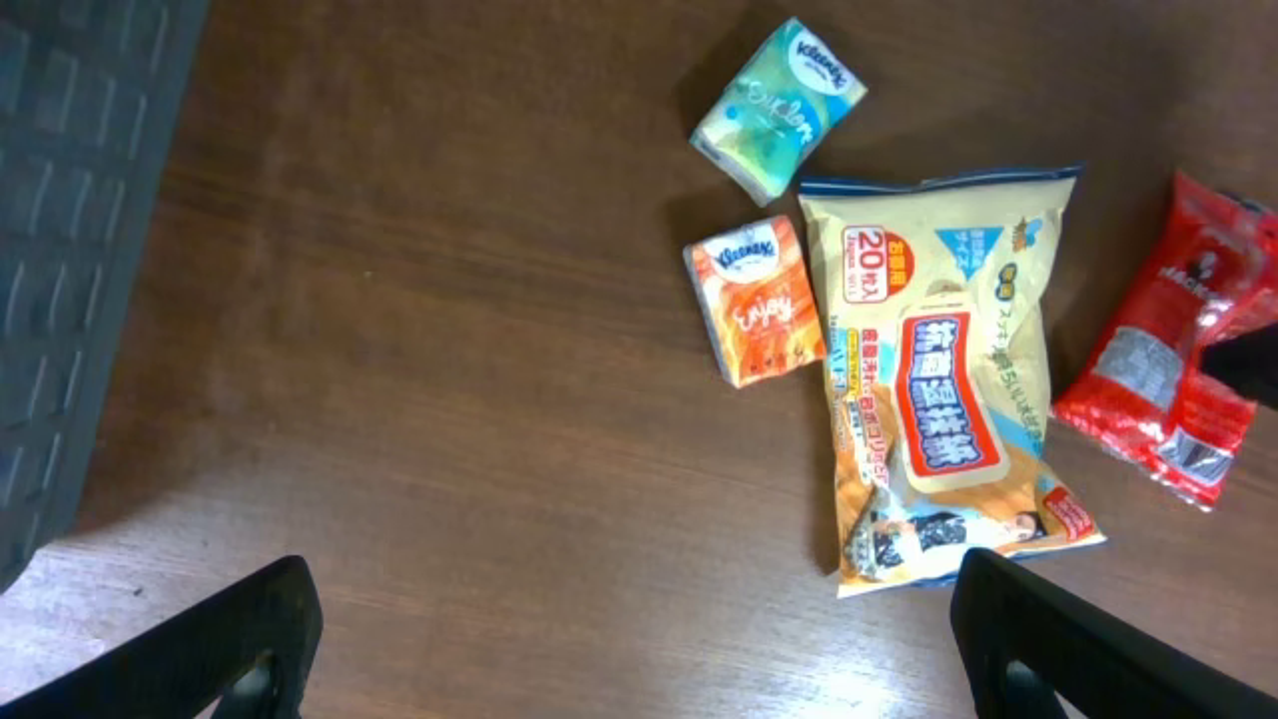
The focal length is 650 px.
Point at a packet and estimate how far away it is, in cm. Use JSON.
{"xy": [933, 252], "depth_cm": 31.9}
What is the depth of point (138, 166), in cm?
28.9
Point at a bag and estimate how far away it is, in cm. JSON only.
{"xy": [1161, 412], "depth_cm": 34.0}
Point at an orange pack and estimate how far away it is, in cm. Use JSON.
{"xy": [747, 270], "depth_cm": 31.1}
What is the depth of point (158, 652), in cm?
6.6
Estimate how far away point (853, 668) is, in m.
0.37
